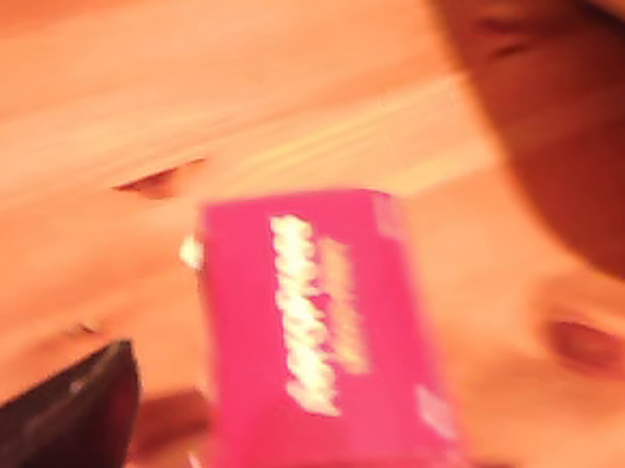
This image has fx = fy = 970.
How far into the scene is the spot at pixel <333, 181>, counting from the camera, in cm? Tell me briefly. Roughly 29.4 cm.
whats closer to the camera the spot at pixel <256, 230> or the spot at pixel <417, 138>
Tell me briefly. Closer: the spot at pixel <256, 230>
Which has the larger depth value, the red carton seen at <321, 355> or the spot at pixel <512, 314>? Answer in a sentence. The spot at pixel <512, 314> is further.
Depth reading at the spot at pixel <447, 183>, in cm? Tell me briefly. Somewhere near 29.2 cm.
